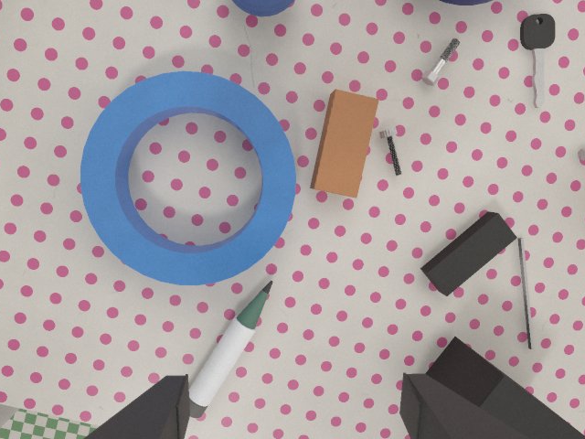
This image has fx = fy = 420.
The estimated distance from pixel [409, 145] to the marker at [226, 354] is 16.1 centimeters.
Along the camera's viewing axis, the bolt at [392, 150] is 24.5 centimeters out.
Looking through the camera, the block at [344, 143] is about 23.2 centimeters away.
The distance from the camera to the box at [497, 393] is 21.8 centimeters.
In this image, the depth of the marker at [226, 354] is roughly 24.0 centimeters.
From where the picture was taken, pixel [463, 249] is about 25.1 centimeters away.
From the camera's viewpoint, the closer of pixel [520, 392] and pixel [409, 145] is pixel [520, 392].
